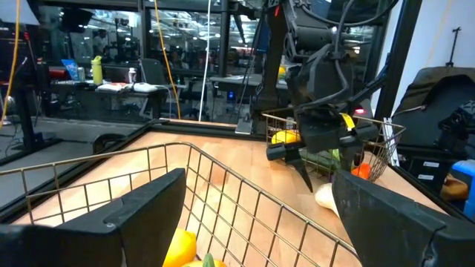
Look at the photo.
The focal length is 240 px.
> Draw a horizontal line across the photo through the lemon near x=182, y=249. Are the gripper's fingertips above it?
yes
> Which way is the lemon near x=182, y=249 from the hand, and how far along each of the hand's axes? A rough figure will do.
3 inches to the left; 6 inches down; 5 inches forward
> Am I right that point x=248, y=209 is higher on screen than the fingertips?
no
